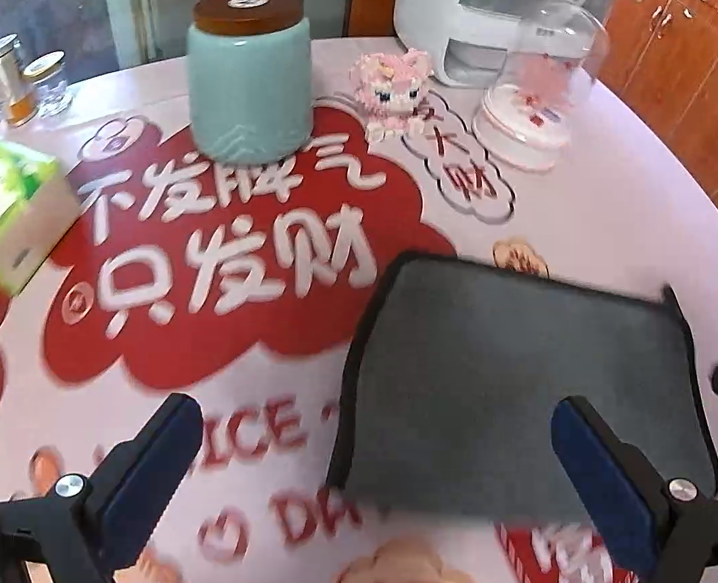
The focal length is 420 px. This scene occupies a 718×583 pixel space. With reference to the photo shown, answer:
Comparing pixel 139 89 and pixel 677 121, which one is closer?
pixel 139 89

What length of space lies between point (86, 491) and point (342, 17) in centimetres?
64.1

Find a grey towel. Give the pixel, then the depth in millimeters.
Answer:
[510,383], 256 millimeters

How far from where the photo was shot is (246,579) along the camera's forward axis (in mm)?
186

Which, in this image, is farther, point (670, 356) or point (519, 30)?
point (519, 30)

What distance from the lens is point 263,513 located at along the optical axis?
209 millimetres

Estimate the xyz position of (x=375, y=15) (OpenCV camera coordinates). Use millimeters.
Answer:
(21, -398, 505)

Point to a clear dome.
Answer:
[541, 92]

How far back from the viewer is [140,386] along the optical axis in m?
0.237

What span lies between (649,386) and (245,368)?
11.73 inches

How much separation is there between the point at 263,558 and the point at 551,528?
0.579 feet

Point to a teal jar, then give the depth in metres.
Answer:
[250,79], 0.272 metres

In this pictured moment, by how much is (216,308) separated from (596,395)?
274mm

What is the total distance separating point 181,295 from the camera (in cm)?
27.5

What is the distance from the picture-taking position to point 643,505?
2.38 inches

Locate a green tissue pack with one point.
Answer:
(3, 207)

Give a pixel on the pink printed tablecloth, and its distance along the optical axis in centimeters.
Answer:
(266, 431), 23.5 centimeters

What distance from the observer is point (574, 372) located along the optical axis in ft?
0.873

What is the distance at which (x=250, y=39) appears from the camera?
0.248 metres

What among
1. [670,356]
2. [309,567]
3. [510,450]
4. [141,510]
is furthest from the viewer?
[670,356]

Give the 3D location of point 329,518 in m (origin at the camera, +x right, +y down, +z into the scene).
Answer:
(-0.017, 0.129, 0.212)

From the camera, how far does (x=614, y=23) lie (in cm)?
145.7
